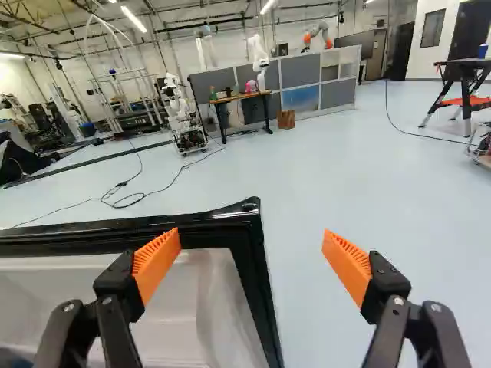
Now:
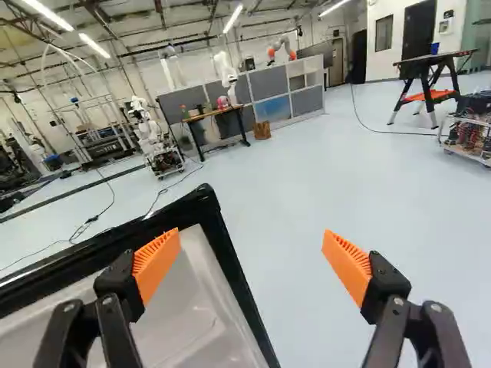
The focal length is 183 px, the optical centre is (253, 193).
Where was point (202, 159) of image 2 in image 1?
[224, 142]
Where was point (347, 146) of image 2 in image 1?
[371, 144]
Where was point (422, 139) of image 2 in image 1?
[451, 146]
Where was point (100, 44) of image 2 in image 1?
[139, 17]
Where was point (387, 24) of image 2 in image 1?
[438, 18]
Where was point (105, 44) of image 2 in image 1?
[143, 18]
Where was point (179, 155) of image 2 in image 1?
[203, 135]
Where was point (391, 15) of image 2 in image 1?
[443, 9]
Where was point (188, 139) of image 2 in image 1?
[213, 121]
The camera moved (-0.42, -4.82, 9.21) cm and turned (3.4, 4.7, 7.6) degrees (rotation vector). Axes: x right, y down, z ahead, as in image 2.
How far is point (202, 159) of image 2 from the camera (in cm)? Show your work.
Match in image 1: (224, 142)
Lens distortion: small
Corrected for the turn = (224, 142) rotated by (-3.4, -4.7, -7.6) degrees = (203, 158)
Parallax in x = 203 − 202 = 1 px, too small to triangulate
Depth by eye ≈ 340.2 cm
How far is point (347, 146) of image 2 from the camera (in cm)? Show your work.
Match in image 1: (371, 144)
Lens distortion: small
Corrected for the turn = (371, 144) rotated by (-3.4, -4.7, -7.6) degrees = (343, 144)
Parallax in x = 343 − 347 = -4 px, too small to triangulate
Depth by eye ≈ 239.9 cm
